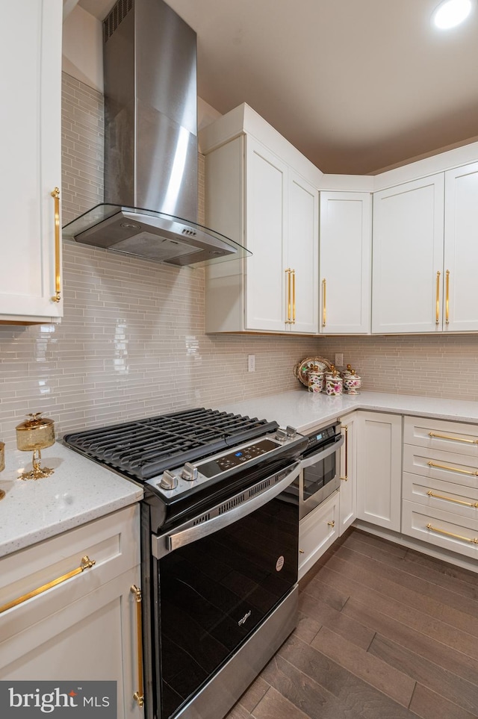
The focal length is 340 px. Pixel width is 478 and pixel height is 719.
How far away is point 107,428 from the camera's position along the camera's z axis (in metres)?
1.46

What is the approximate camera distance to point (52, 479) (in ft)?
3.28

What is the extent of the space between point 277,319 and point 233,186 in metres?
0.77

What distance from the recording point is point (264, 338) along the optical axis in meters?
2.46

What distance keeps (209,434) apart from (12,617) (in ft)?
2.60

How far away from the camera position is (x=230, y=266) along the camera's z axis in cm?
184

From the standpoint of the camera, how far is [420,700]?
126 centimetres

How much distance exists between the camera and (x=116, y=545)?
3.02 ft

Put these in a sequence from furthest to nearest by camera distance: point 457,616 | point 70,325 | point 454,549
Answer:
point 454,549
point 457,616
point 70,325

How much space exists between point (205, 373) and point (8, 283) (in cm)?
121

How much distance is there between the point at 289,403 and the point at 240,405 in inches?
13.2

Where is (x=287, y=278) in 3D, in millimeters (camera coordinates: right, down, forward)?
(298, -504, 2092)

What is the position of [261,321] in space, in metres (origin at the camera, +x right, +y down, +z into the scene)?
(0.13, -0.21, 1.89)

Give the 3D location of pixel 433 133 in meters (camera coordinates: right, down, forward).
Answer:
(1.34, -1.56, 2.33)

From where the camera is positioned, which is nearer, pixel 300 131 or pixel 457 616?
pixel 457 616

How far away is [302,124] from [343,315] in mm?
1308

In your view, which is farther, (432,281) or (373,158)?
(373,158)

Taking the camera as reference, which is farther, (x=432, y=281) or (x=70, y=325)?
(x=432, y=281)

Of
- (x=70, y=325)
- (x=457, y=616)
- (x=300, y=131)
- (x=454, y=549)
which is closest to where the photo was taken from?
(x=70, y=325)

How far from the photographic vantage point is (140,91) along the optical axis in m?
1.37

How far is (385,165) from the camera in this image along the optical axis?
2.78m

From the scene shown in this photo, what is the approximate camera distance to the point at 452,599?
5.77ft

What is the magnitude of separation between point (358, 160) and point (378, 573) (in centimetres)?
294
